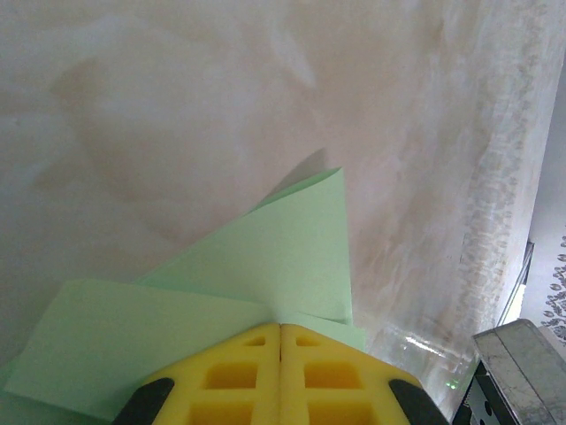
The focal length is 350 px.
camera to pixel x=416, y=336 distance pls
A: 6.6 cm
B: 3.8 cm
C: 19.7 cm
D: 11.4 cm
-> C
Estimate how far from the lens pixel x=220, y=382 is.
A: 4.5 cm
B: 7.2 cm
-> B
Say the depth of pixel x=465, y=396.
A: 56.6 cm
B: 37.1 cm
C: 86.4 cm
D: 24.3 cm
-> B
Can you measure pixel x=220, y=382 to pixel x=263, y=171?
A: 4.7 cm
B: 2.3 cm
C: 6.7 cm
D: 3.2 cm
-> A
At what distance from the camera does pixel x=417, y=256 appear?
A: 17.0 cm
B: 11.4 cm
-> A
Distance of pixel x=263, y=373 from camera < 10 cm?
A: No
B: Yes
-> B
Please compute the straight-line distance between pixel x=496, y=95 and pixel x=263, y=373.
A: 5.1 cm
B: 23.1 cm
C: 49.0 cm
D: 10.9 cm
-> B
Okay, how far behind pixel x=263, y=171 does pixel x=496, y=95 sit?
A: 13.5 cm
B: 9.3 cm
-> A
